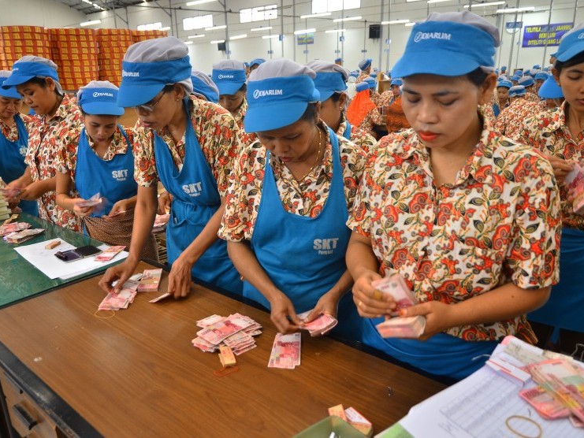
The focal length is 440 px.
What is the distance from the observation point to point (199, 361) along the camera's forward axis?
58.9 inches

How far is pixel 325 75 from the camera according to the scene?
283 centimetres

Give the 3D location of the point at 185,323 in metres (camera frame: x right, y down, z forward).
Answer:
(-0.42, 0.41, 1.74)

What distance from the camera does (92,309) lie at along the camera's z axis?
73.6 inches

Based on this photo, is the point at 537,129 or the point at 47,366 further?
the point at 537,129

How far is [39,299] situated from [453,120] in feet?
6.06

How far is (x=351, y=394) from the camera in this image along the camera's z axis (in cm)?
130

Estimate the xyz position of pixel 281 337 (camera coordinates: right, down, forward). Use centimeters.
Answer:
(-4, 43, 160)

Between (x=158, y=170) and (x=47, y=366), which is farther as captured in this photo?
(x=158, y=170)

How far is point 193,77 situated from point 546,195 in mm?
2971

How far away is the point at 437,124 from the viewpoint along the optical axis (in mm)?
1248

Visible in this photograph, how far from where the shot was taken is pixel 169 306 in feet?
6.22

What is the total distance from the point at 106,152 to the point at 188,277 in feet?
4.45

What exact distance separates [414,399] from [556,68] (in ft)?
6.30

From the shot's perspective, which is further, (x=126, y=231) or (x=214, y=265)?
(x=126, y=231)

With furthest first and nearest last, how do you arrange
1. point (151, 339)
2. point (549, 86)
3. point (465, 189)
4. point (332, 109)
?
point (549, 86) → point (332, 109) → point (151, 339) → point (465, 189)

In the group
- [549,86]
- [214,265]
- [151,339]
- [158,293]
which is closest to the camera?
[151,339]

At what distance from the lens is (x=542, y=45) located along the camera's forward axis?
1766 cm

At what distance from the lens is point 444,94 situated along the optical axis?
1212 mm

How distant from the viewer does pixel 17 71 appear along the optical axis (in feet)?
9.88

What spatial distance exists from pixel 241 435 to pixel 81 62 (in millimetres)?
5745

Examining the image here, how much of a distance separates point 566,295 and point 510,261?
55.5 inches

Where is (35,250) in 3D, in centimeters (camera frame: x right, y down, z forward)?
(-151, 18, 260)
